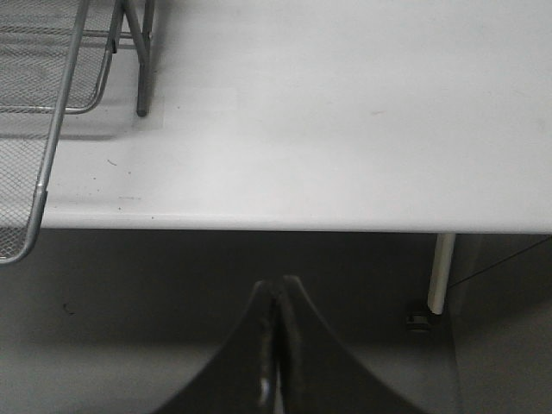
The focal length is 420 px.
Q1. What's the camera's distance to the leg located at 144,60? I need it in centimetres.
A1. Depth: 44.3 centimeters.

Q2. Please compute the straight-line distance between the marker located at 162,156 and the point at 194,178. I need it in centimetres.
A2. I can't answer that: there isn't a marker in the photo.

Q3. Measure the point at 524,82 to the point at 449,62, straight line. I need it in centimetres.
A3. Straight line: 8.3 centimeters.

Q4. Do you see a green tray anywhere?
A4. No.

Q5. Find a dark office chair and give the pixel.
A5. There isn't a dark office chair in this view.

